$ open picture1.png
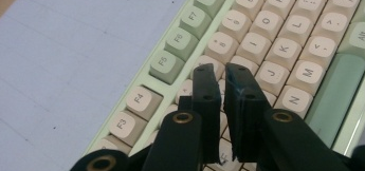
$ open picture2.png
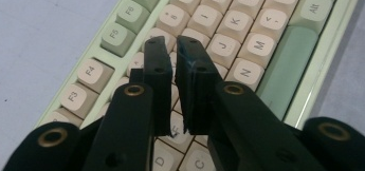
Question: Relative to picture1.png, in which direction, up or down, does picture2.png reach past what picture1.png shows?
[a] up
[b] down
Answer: b

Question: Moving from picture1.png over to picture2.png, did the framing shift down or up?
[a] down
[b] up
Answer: a

